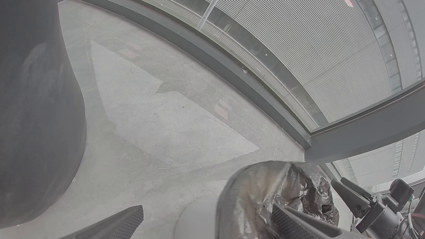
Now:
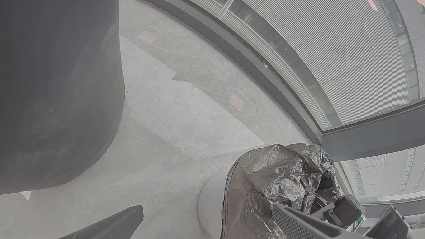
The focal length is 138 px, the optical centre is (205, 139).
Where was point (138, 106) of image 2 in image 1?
[103, 128]
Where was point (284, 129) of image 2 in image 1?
[271, 136]
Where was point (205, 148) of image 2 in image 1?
[182, 169]
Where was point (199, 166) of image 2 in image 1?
[177, 190]
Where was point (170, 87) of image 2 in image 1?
[139, 104]
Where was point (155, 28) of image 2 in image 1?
[124, 41]
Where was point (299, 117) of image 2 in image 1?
[285, 122]
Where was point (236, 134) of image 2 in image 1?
[217, 148]
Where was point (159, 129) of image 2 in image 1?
[128, 153]
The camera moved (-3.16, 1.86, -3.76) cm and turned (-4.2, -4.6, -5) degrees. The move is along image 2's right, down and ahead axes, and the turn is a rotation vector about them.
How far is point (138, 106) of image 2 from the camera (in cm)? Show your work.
In image 1: (103, 128)
Lens distortion: too large to triangulate
Depth ≈ 30.2 cm
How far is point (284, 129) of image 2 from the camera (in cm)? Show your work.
In image 1: (271, 136)
Lens distortion: too large to triangulate
Depth ≈ 53.8 cm
